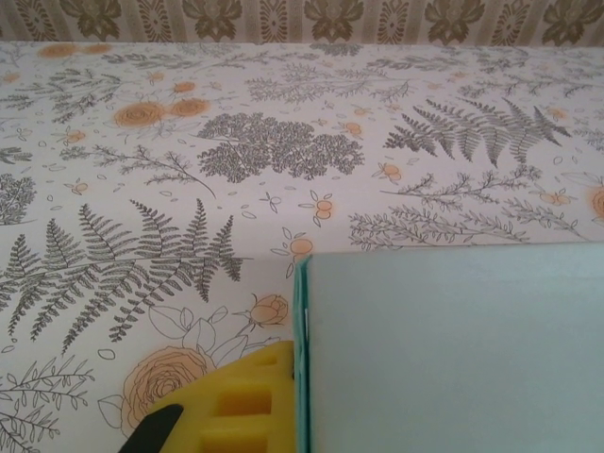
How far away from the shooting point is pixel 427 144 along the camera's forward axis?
0.285 meters

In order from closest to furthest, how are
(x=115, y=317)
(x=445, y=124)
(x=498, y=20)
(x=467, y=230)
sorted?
(x=115, y=317), (x=467, y=230), (x=445, y=124), (x=498, y=20)

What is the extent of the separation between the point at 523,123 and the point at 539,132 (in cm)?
1.6

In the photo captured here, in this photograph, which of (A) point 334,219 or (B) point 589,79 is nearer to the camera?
(A) point 334,219

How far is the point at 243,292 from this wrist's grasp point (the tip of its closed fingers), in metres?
0.104

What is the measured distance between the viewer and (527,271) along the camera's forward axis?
2.47 inches

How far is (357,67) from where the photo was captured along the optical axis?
376mm

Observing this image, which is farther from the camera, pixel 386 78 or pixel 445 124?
pixel 386 78

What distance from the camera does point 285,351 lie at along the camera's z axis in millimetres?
85

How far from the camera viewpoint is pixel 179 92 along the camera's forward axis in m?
0.337

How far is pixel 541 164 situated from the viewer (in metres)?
0.270

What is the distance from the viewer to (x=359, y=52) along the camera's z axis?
0.402 meters

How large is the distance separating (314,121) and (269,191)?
93 mm

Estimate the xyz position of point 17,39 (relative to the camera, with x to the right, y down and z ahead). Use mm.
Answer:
(-355, -232, 450)

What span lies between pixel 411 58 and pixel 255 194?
0.860 ft

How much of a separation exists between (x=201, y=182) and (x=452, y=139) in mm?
196

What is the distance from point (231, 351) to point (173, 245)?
0.076m

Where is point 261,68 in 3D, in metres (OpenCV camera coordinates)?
(-0.044, -0.161, 0.371)

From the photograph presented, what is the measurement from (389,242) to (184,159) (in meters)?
0.158

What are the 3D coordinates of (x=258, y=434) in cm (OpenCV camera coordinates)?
(-0.7, 3.3, 5.7)

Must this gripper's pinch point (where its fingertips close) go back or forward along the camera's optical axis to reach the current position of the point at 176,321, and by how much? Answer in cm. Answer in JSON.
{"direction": "forward", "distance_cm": 8.7}

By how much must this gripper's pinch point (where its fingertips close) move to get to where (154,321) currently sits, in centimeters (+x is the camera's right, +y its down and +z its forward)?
(-7.6, 1.2, 8.7)

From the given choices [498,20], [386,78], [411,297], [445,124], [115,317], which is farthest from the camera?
[498,20]

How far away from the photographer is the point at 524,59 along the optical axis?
0.396 m

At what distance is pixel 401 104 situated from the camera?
326 mm

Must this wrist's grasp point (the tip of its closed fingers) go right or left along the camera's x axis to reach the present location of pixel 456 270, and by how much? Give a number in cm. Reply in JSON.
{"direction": "right", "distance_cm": 2.4}

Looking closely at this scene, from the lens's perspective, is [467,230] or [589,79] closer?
[467,230]
